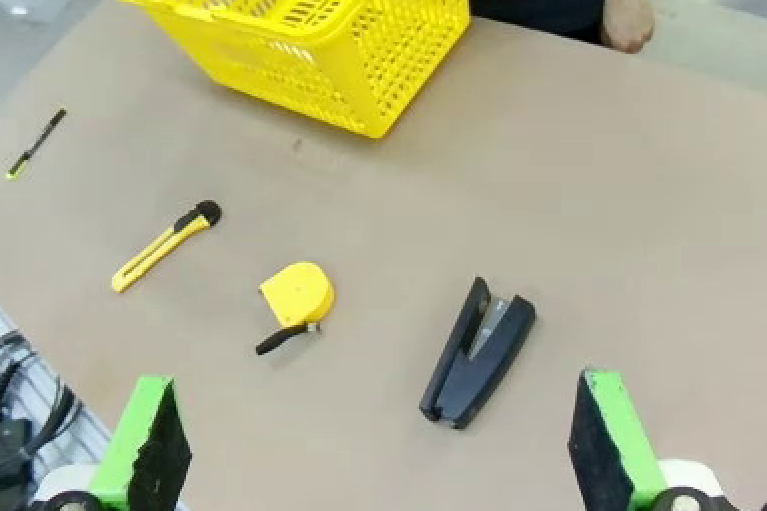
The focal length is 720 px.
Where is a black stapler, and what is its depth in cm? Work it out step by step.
Position in the image: (492, 328)
Edge pixels: (446, 345), (506, 372)
Apparent size = √((506 - 446)² + (372 - 345)²) = 66 px
Physical size ≈ 5.1 cm
Distance = focal length · physical size / apparent size = 720 · 5.1 / 66 = 55.6 cm
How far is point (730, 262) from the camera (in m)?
0.538
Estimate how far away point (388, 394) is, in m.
0.574
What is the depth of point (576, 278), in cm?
58.0
